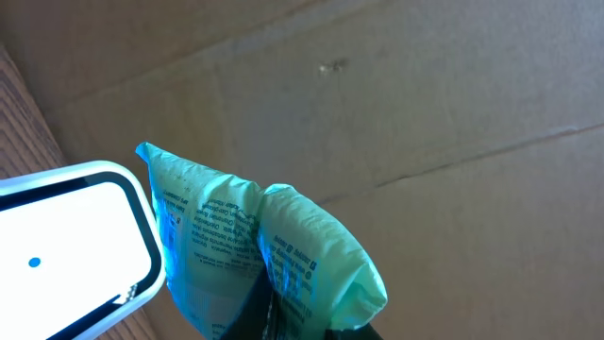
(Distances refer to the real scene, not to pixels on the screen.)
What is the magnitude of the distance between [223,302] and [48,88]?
0.825 ft

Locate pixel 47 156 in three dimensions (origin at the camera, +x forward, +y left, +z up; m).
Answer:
(0.236, 0.195, 0.009)

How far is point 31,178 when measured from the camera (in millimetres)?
146

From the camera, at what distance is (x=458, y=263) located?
9.76 inches

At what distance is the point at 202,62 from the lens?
231 mm

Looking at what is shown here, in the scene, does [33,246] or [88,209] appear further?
[88,209]

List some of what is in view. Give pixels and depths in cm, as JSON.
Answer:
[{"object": "pale green packet", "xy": [274, 255], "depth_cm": 8.0}]

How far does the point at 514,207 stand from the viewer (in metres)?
0.235

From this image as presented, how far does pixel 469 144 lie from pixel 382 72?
0.277 feet

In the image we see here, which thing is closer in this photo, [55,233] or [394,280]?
[55,233]

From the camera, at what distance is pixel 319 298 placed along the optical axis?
6.9 cm

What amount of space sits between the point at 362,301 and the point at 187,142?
8.28 inches

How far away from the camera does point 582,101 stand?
0.213m

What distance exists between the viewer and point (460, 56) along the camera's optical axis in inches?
8.40

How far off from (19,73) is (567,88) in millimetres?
407

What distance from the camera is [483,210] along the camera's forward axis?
0.780 ft

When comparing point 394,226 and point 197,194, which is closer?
point 197,194

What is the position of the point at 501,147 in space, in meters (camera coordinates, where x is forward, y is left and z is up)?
(0.226, -0.151, 0.015)
